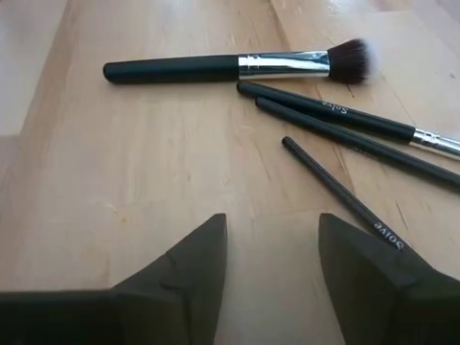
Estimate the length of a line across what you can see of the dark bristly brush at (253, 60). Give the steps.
Real size ~ 12.7 cm
Opposite edges: (120, 61), (375, 60)
Size in the image = sqrt((375 - 120)**2 + (61 - 60)**2) = 255 px
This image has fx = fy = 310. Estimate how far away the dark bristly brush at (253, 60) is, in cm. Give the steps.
Depth = focal length * real size / size in the image = 310 * 12.7 / 255 = 15.4 cm
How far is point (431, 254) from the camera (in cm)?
10.7
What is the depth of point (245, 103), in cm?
15.1
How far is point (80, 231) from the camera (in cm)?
11.1
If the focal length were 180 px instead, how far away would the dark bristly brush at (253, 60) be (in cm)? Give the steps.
Depth = focal length * real size / size in the image = 180 * 12.7 / 255 = 9.0 cm
